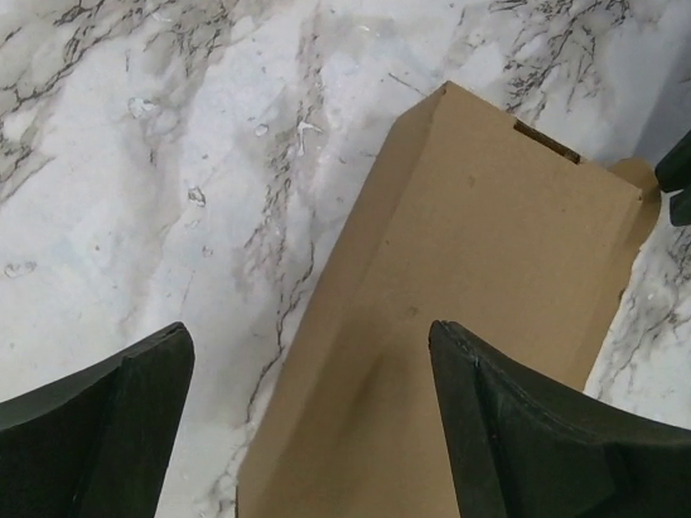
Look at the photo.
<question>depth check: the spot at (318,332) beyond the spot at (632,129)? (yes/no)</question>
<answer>no</answer>
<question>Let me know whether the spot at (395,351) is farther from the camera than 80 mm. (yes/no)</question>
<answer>yes</answer>
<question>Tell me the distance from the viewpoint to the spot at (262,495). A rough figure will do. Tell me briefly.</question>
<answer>Roughly 167 mm from the viewpoint.</answer>
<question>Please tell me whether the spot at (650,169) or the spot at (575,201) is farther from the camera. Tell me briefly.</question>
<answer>The spot at (650,169) lies farther out.</answer>
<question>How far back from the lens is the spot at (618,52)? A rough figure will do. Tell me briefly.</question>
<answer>Roughly 258 mm from the viewpoint.</answer>
